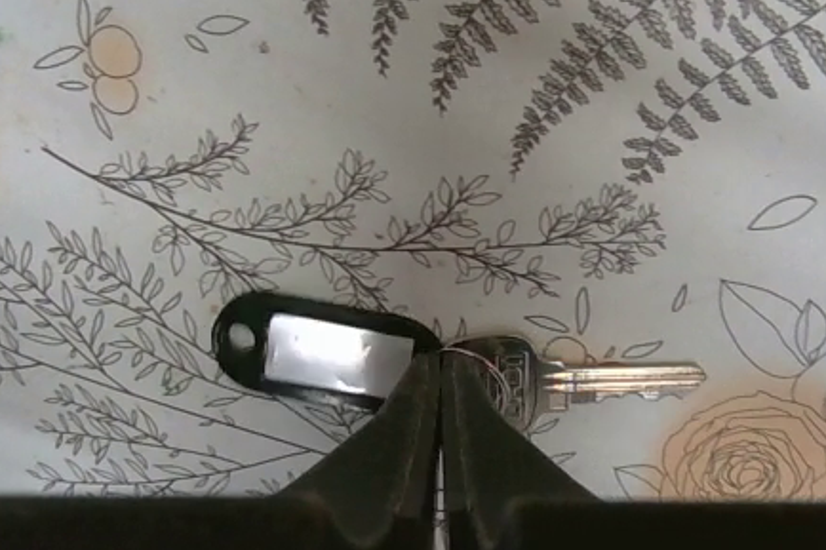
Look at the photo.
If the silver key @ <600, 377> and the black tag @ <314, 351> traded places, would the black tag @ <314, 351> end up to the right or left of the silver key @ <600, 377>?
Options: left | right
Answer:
right
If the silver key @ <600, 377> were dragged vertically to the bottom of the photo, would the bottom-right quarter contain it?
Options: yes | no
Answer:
yes
